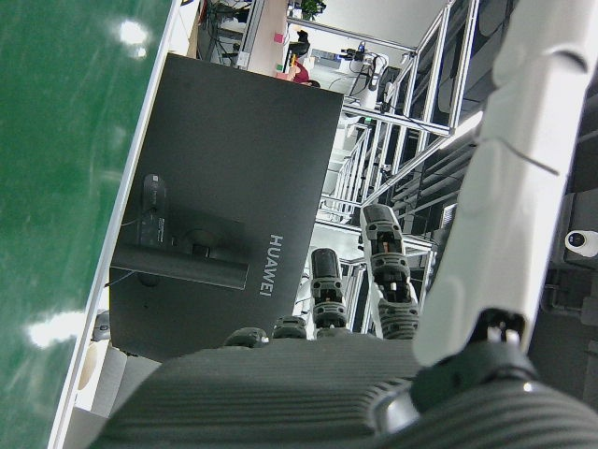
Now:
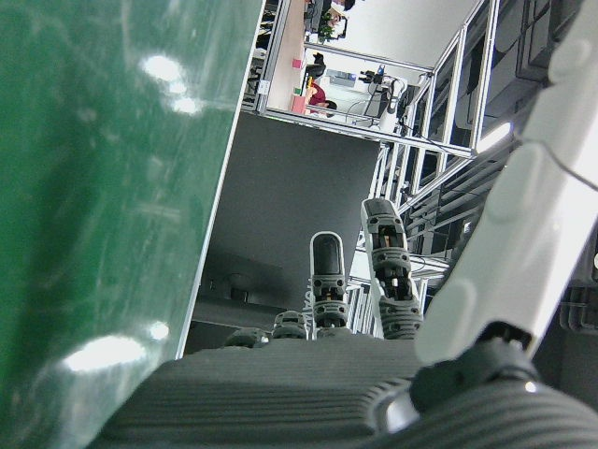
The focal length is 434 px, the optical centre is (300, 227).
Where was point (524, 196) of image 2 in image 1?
moved
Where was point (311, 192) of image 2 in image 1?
[274, 145]
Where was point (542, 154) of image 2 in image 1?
moved
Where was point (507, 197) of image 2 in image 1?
moved
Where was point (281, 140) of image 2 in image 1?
[243, 91]
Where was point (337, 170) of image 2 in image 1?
[300, 123]
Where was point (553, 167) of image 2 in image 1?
moved
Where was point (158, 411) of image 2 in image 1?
on the gripper
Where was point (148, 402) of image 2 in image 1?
on the gripper
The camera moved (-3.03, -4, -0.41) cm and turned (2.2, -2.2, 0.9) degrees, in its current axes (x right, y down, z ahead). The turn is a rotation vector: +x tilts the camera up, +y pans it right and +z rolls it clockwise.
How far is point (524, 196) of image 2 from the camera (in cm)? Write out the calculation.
Same point in image 1: it moved, so can't triangulate
Depth ~ 7.1 cm
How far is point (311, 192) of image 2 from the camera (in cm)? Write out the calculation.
Same point in image 1: (274, 145)
Lens distortion: small
With the camera's turn undone = (274, 145) rotated by (-2.2, 2.2, -0.9) degrees = (290, 163)
Shift in y = 163 - 192 = -29 px
Pixels from centre = 163 - 227 = -64 px
Depth = (focal length * move down - pixels from centre * move ahead) / shift = (434 * (-4) - (-64) * (-0.41)) / (-29) = (-1736 - 26.24) / (-29) = -1762.24 / (-29) = 60.8 cm
